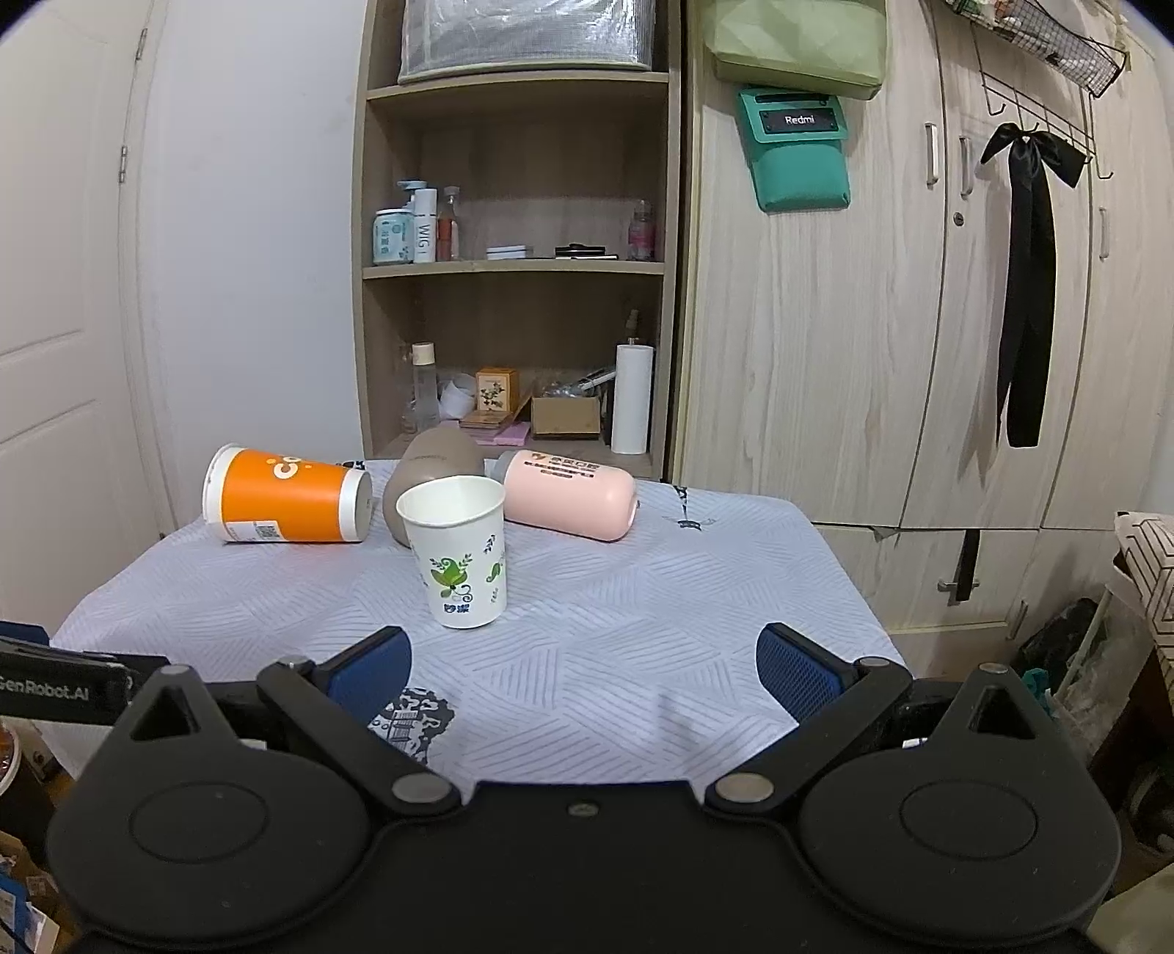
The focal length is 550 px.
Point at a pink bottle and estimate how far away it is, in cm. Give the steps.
Location: (569, 494)
Opposite edges: (555, 531), (571, 458)
Apparent size = sqrt((571 - 555)**2 + (531 - 458)**2) = 75 px
Physical size ~ 6.2 cm
Distance = focal length * physical size / apparent size = 550 * 6.2 / 75 = 45.5 cm
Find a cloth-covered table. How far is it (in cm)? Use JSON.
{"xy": [661, 588], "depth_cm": 38.9}
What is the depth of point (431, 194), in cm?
75.5
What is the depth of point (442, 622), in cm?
34.2
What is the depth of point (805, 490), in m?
0.79
